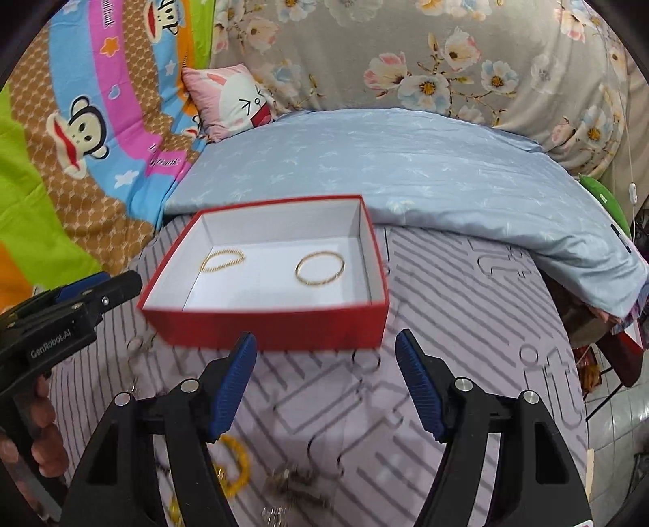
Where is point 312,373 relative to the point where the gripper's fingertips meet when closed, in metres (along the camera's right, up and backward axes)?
(-0.013, -0.052, -0.079)

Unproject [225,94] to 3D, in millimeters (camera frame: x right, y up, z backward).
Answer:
(-371, 661, -700)

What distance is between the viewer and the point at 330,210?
323 mm

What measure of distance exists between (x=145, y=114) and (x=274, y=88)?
0.629m

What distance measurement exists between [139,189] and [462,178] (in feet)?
2.303

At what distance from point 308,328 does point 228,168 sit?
473 mm

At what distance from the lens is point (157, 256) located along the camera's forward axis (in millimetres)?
352

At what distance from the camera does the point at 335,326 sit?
19.3cm

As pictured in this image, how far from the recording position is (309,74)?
812 mm

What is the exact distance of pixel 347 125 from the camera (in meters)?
0.763

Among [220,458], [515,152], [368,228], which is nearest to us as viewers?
[220,458]

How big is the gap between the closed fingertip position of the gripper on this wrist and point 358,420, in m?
0.096

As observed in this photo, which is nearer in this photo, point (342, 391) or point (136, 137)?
point (342, 391)

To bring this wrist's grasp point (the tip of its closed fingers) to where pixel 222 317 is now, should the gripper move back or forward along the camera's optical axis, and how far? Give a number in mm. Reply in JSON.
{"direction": "forward", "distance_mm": 55}

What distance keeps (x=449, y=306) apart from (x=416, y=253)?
9.0cm

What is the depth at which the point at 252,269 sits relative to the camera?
0.313m

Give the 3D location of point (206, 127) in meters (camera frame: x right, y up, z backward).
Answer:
(-0.438, 0.533, -0.736)

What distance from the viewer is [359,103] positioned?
35.07 inches

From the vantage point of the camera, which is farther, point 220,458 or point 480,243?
point 480,243

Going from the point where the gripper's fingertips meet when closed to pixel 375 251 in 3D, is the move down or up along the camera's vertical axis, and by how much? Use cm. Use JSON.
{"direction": "up", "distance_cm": 5.7}

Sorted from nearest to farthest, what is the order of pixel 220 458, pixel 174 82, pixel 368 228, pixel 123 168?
pixel 220 458 → pixel 368 228 → pixel 123 168 → pixel 174 82

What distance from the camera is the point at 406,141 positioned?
0.612 metres

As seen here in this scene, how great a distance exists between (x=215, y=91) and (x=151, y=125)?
29.7 cm

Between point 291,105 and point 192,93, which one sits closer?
point 192,93

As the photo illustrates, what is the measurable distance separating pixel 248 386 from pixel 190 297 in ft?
0.488

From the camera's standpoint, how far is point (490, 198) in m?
0.368

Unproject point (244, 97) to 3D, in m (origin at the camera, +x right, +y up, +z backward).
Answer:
(-0.317, 0.681, -0.766)
